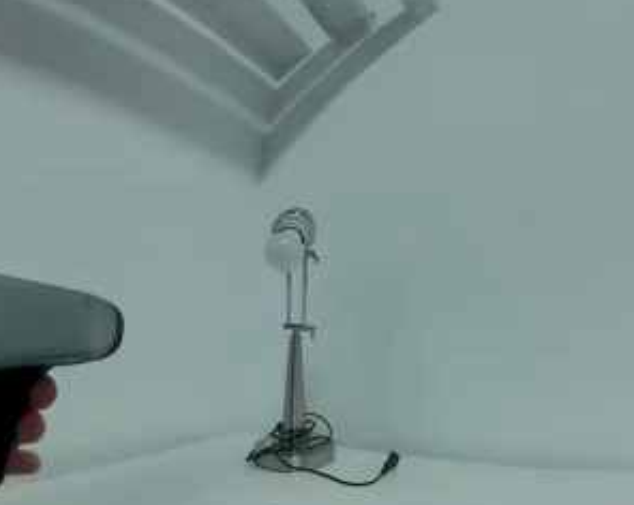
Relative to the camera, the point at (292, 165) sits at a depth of 95.0 cm.
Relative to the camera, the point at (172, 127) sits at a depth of 81.6 cm.
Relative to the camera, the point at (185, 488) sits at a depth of 40.4 cm.
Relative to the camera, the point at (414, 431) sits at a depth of 53.1 cm.
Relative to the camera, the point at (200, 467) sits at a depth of 49.1 cm.
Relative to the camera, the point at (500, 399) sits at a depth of 45.4 cm.
